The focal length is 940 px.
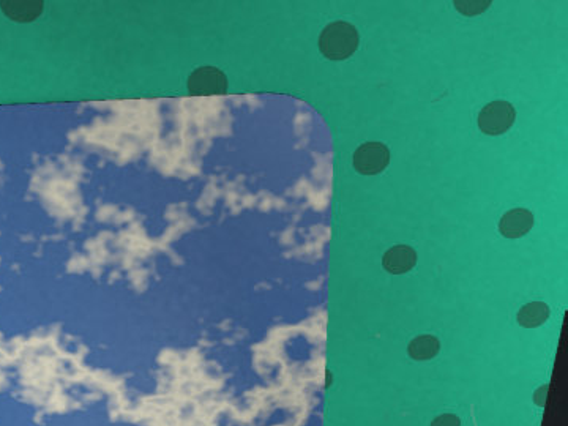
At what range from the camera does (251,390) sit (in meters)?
0.235

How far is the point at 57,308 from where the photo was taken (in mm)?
216

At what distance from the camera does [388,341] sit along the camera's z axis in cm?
23.2

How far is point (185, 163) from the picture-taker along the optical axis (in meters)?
0.201

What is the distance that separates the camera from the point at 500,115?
0.672 ft

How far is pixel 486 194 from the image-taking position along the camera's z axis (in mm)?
214

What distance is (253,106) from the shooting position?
0.196m

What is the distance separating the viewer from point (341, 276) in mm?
221

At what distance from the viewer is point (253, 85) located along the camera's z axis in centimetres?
19.5
